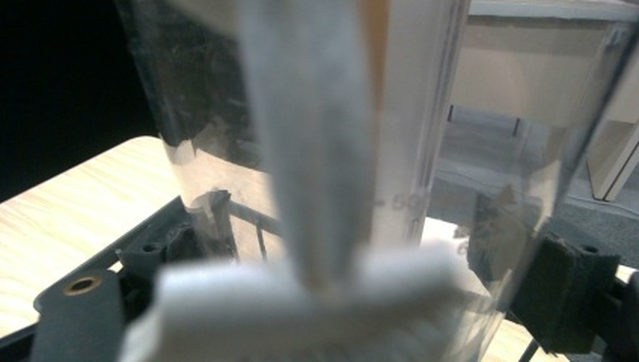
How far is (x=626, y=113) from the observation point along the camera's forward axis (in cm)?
113.5

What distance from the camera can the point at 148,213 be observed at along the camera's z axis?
34.0 cm

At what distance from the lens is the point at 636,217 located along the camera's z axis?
1.18 meters

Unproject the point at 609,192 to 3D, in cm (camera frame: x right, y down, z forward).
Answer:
(110.2, 4.4, 123.2)

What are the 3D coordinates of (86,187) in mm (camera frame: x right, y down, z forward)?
(-274, 8, 383)

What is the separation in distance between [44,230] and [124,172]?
10.6 cm

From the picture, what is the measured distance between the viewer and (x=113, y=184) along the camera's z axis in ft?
1.27

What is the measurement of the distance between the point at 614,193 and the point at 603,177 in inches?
2.85

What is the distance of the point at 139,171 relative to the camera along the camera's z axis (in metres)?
0.41

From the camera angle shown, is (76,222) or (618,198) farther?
(618,198)

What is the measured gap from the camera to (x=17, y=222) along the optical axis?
1.107 ft

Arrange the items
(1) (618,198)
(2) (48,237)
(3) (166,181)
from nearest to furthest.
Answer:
1. (2) (48,237)
2. (3) (166,181)
3. (1) (618,198)

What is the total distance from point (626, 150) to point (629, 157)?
2.8cm

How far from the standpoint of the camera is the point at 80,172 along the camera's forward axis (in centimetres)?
41.3

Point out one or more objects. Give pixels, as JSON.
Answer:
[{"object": "container", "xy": [317, 113]}]

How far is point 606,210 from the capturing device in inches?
47.88

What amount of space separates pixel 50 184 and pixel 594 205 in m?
1.62

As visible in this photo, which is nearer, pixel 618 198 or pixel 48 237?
pixel 48 237
